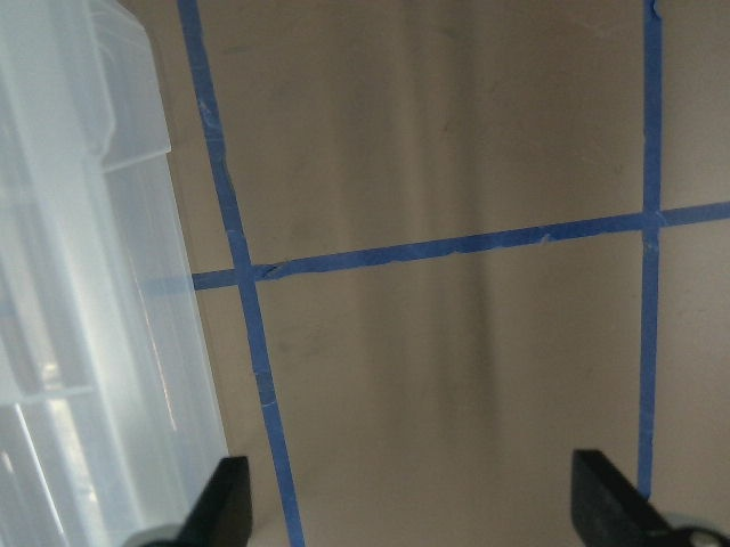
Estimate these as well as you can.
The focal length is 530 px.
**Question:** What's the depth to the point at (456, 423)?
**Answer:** about 34.5 cm

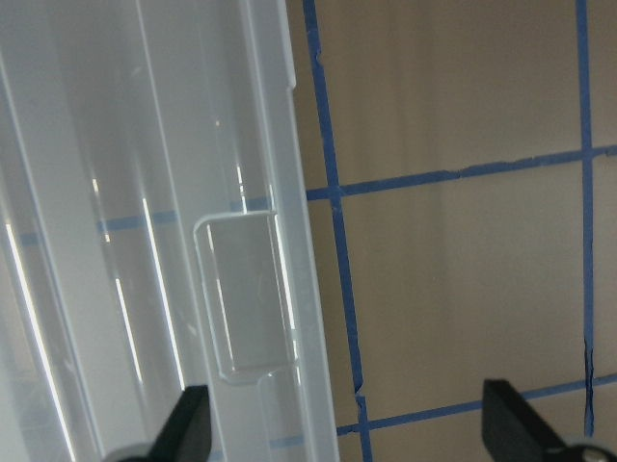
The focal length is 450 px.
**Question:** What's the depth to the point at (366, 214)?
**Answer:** about 41.1 cm

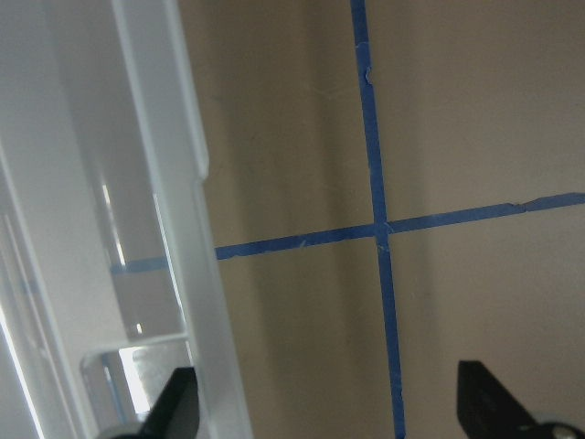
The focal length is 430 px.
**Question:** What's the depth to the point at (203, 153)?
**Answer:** about 31.5 cm

